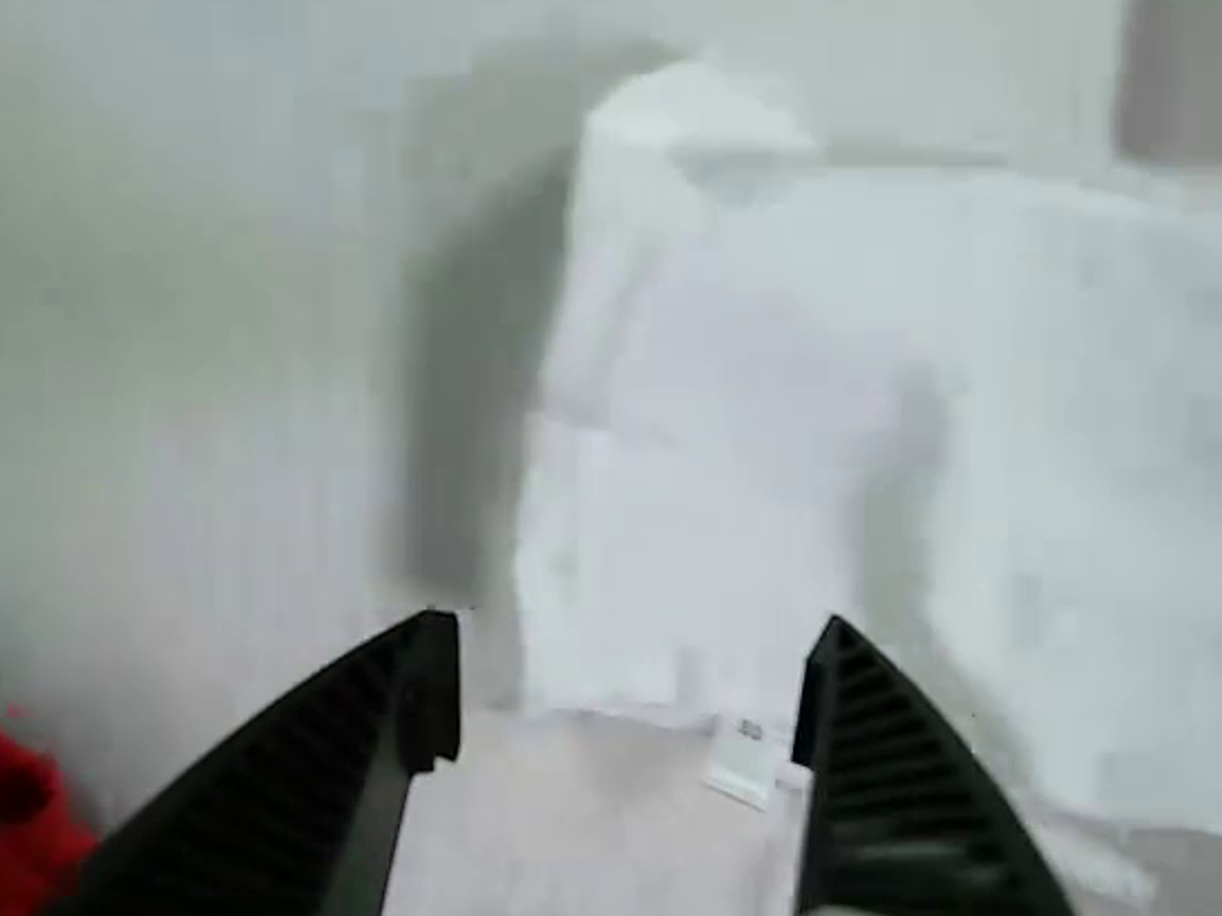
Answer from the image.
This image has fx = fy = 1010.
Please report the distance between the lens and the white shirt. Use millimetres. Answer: 208 mm
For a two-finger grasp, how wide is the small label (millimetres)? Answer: 14 mm
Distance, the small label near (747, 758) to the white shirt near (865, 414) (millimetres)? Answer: 78 mm
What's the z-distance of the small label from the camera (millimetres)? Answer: 220 mm
